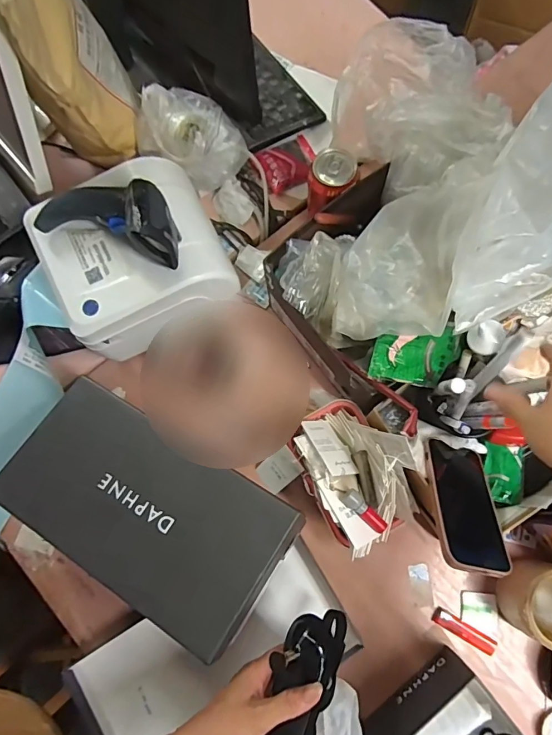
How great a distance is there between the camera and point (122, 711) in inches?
19.08

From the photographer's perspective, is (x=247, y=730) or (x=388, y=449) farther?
(x=388, y=449)

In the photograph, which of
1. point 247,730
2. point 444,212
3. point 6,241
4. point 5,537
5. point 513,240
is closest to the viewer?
point 247,730

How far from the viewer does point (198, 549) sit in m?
0.432

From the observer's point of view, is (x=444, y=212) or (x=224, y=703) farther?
(x=444, y=212)

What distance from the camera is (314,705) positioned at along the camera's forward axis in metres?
0.362

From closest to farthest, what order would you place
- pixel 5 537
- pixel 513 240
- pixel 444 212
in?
pixel 513 240
pixel 444 212
pixel 5 537

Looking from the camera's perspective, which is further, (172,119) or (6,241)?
(6,241)

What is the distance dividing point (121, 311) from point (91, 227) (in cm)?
10.1

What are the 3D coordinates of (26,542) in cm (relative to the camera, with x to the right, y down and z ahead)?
(-30.6, 22.0, 55.8)

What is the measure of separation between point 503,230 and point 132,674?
608 millimetres

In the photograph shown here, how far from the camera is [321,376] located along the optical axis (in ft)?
1.916

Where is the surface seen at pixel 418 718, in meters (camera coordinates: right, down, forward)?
(0.145, 0.355, 0.402)

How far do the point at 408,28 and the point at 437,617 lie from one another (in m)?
0.698

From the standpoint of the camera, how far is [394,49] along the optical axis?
0.557 metres

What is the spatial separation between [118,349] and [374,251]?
328 mm

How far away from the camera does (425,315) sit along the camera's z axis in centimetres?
44.6

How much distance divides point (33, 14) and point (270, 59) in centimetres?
35.0

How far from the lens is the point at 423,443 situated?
47.1 centimetres

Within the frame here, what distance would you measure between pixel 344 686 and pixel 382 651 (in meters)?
0.097

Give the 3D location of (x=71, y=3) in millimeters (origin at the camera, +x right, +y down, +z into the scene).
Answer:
(-216, -389, 535)

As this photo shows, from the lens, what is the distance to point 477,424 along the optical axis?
48.0 cm

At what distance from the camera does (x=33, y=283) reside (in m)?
0.576
